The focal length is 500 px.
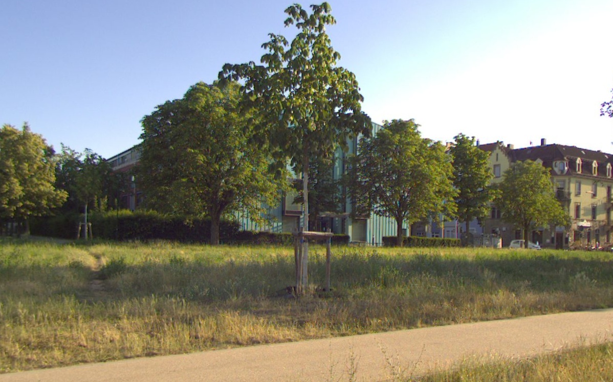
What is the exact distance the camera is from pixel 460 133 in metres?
48.6

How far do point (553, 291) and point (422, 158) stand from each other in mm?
34948

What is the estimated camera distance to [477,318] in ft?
27.3

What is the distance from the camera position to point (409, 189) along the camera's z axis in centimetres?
3958

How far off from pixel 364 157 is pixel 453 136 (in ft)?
35.9

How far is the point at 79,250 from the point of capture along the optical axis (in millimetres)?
24265

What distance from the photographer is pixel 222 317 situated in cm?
674

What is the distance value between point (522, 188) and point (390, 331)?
1838 inches

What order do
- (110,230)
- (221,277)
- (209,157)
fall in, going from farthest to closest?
(110,230) → (209,157) → (221,277)

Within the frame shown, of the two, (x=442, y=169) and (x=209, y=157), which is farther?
(x=442, y=169)

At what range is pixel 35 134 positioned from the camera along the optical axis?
156 feet

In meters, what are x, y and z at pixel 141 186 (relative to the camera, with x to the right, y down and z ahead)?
(-10.52, -0.25, 32.20)

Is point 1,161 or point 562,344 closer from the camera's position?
point 562,344

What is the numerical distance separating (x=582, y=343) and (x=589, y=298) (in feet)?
16.3

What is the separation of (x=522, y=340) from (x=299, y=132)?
193 inches

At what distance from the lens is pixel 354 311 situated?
26.0 ft

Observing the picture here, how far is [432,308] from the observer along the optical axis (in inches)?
331

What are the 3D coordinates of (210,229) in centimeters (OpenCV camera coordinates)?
(-651, 252, 3403)

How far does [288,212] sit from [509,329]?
4512 cm

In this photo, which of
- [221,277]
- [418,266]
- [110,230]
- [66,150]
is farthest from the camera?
[66,150]

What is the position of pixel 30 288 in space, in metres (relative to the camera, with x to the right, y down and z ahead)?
(-5.28, 1.80, 9.46)

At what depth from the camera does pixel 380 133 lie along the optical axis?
135ft

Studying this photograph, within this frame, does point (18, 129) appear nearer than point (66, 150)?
Yes
